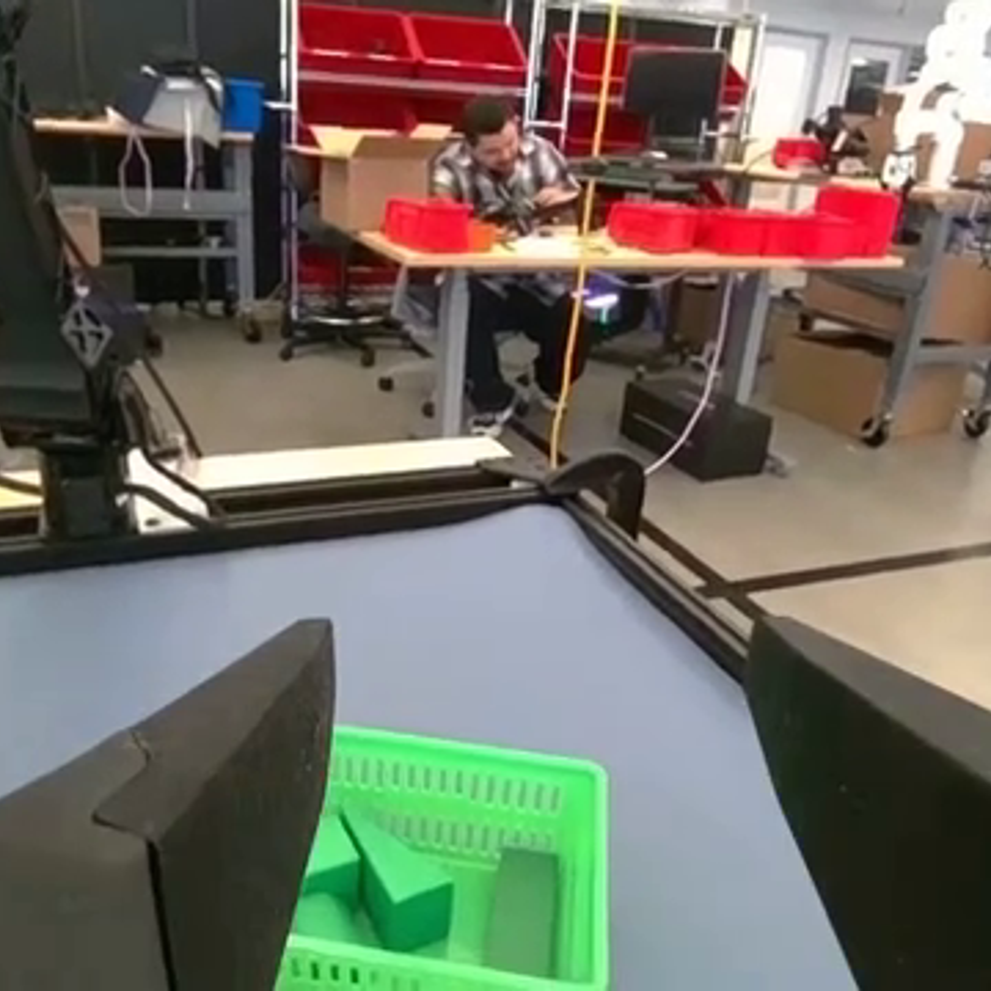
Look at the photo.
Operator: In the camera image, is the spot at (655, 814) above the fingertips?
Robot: No.
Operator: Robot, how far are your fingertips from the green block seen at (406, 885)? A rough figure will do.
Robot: Estimated at 27 cm.
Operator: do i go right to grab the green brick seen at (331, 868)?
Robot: no
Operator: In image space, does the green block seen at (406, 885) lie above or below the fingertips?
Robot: The green block seen at (406, 885) appears below the fingertips in the camera image.
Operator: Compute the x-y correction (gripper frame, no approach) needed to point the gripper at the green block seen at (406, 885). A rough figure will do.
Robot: Move the gripper 3 cm left and 20 cm down.
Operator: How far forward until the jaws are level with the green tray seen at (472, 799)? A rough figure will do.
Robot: 22 cm along the approach axis.
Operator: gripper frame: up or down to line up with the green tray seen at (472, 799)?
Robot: To aim directly at the green tray seen at (472, 799), the end effector must shift, in its own frame, down.
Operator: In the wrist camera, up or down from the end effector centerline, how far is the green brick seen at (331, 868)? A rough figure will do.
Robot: Target offset 20 cm down.
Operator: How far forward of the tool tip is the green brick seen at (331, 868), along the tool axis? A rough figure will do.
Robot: Approx. 18 cm.
